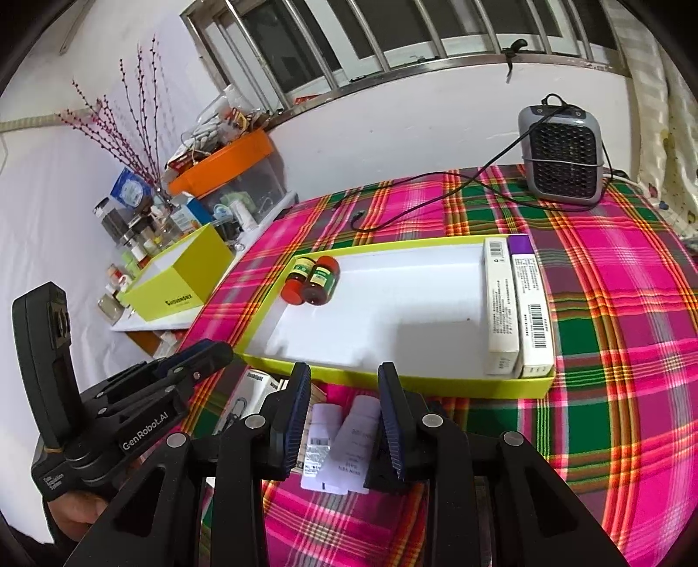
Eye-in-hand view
Q1. depth from camera for the point at column 359, row 476
No need to be exact. Answer in a sentence.
A1. The camera is 15 cm from the point at column 359, row 476.

Q2. Looking at this photo, what's the depth of the point at column 364, row 226? No need to be exact. Tell me briefly.
A2. Depth: 39 cm.

Q3. How far away from the viewer does the point at column 208, row 405 sit? No need to be exact. Tell me briefly.
A3. Approximately 27 cm.

Q4. In this picture, how far from the camera is the point at column 302, row 502? No need to be exact. Tell me briefly.
A4. Close to 16 cm.

